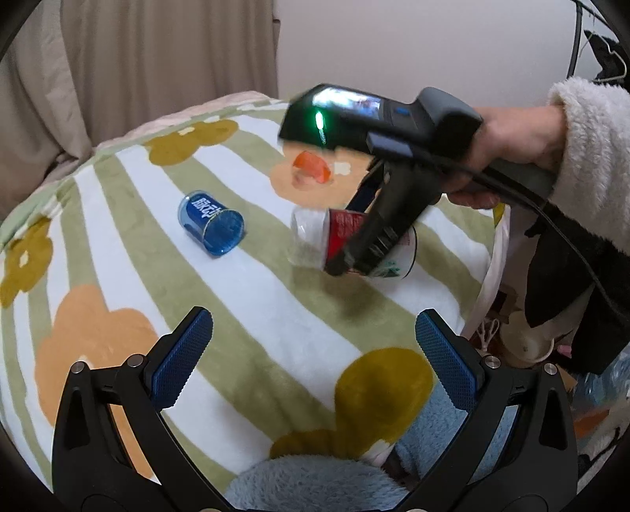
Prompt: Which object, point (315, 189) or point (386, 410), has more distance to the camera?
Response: point (315, 189)

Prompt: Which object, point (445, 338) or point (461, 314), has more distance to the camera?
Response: point (461, 314)

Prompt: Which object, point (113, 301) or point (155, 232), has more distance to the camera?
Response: point (155, 232)

